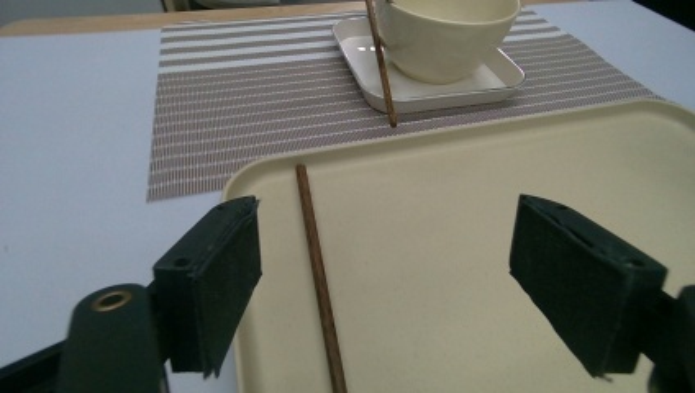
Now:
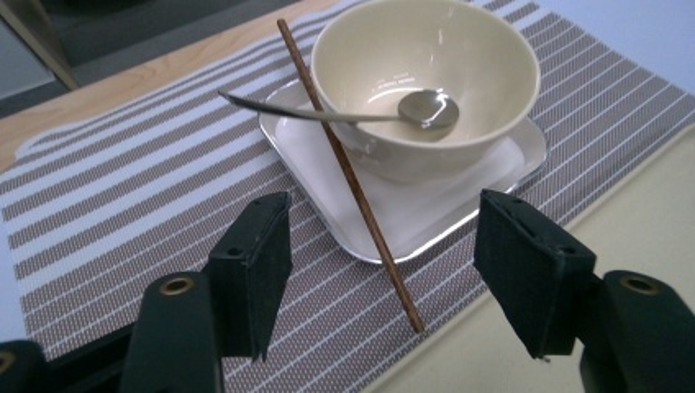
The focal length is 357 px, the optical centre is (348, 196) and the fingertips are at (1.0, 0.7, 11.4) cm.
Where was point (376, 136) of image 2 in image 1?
[402, 12]
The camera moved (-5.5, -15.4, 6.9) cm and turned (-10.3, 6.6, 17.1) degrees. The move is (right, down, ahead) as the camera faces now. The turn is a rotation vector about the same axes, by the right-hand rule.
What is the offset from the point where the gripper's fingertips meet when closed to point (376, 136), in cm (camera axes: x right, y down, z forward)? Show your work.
In image 1: (402, 12)
Lens distortion: small
Without the rotation = (402, 12) rotated by (10.3, -6.6, -17.1) degrees = (292, -80)
Shift in y = -80 - 136 = -216 px
Pixels from centre = -80 - 196 = -276 px
Depth = (focal length × move down - pixels from centre × move ahead) / shift = (357 × (-15.4) - (-276) × 6.9) / (-216) = (-5497.8 - (-1904.4)) / (-216) = -3593.4 / (-216) = 16.6 cm
Right of the camera = (x - centre x) × depth / focal length = (376 - 348) × 16.6 / 357 = 1.3 cm
Down from the camera = (y - centre y) × depth / focal length = (136 - 196) × 16.6 / 357 = -2.8 cm
Offset = (right, down, depth) - fingertips = (1.3, -2.8, 16.6) - (1.0, 0.7, 11.4) = (0.3, -3.5, 5.2) cm
Between the fingers? no
